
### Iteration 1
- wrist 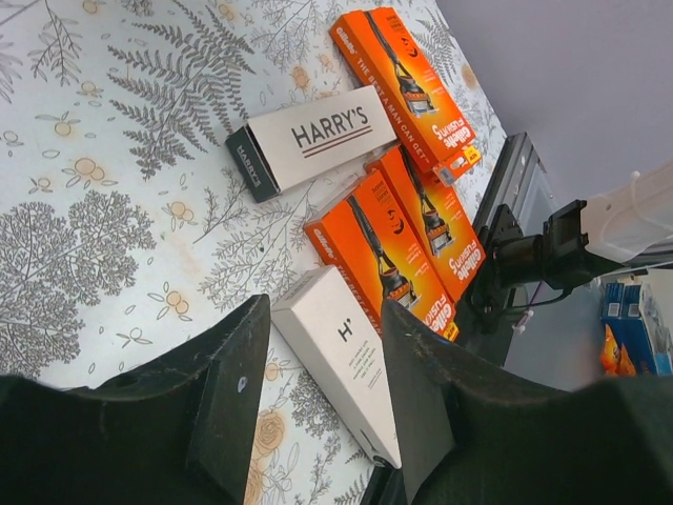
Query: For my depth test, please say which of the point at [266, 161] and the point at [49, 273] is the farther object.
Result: The point at [266, 161] lies farther out.
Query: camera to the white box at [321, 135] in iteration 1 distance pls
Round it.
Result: Around 33 centimeters.
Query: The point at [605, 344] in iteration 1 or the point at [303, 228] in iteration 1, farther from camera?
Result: The farther one is the point at [605, 344] in iteration 1.

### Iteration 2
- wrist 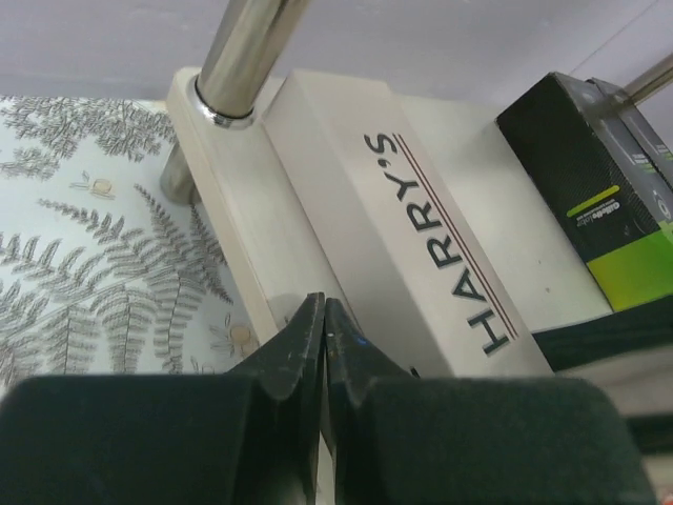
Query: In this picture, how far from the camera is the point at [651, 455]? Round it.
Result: Roughly 15 centimeters from the viewpoint.
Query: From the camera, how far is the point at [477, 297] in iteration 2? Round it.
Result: I'd estimate 15 centimeters.
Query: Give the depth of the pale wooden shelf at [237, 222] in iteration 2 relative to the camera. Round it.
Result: The depth is 15 centimeters.

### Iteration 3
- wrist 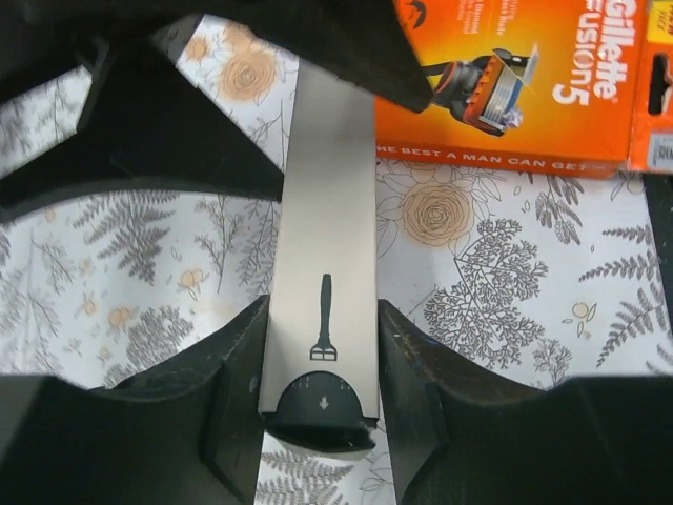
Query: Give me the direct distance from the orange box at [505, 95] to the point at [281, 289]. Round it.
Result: Approximately 17 centimeters.
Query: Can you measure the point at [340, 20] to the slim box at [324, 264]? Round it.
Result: I get 7 centimeters.

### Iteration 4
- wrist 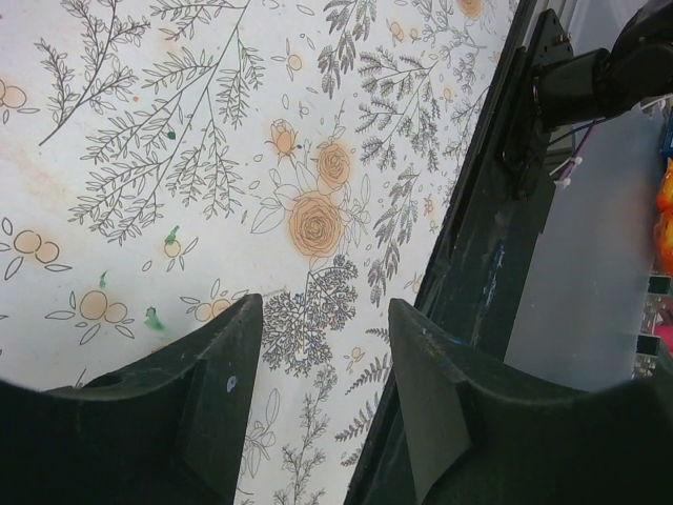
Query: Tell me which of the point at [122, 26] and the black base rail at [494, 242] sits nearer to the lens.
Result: The point at [122, 26], I think.
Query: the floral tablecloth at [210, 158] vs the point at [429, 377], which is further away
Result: The floral tablecloth at [210, 158] is farther.
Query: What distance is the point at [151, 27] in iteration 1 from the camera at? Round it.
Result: 29 centimeters.
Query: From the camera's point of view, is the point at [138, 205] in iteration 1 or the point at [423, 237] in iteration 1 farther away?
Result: The point at [423, 237] in iteration 1 is further.
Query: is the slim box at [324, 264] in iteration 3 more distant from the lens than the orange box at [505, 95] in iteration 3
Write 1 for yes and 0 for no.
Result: 0
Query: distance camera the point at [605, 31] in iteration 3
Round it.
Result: About 22 centimeters from the camera.
